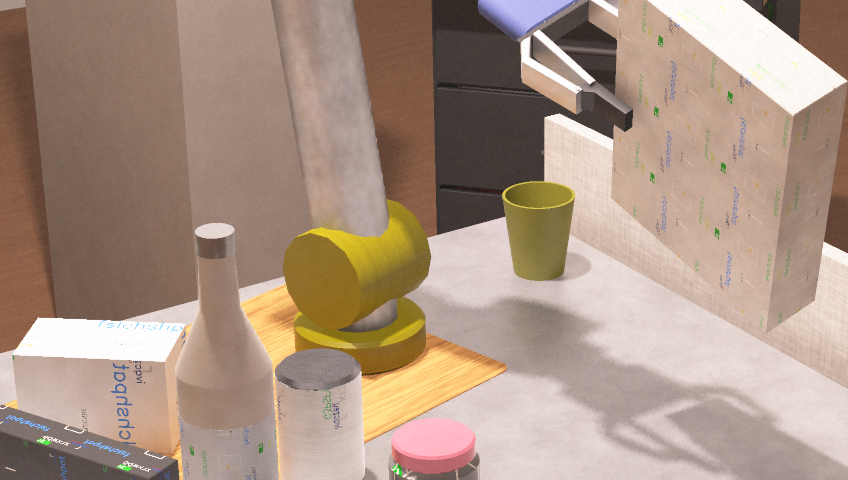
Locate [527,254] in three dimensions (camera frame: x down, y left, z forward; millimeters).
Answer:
(15, -108, 2263)

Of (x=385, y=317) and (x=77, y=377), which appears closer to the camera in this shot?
(x=77, y=377)

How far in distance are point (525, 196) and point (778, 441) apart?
0.468 m

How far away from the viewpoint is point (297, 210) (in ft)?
10.547

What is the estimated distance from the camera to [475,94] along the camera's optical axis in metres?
3.335

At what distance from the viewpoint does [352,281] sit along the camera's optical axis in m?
2.037

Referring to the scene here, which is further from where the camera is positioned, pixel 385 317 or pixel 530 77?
pixel 385 317

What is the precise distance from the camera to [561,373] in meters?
2.080

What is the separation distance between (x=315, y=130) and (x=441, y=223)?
1422mm

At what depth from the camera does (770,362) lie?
6.860ft

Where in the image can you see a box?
(103,378)

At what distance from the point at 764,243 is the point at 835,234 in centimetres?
237.2

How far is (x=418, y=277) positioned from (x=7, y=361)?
412 millimetres

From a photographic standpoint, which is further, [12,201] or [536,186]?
[12,201]

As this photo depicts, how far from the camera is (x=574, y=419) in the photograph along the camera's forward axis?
199.5cm

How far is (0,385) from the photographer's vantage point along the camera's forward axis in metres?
2.085

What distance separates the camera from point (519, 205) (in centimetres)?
229.9

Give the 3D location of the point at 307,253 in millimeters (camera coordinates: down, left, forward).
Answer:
(13, 110, 2063)

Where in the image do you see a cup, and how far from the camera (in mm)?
(538,228), 2243 mm
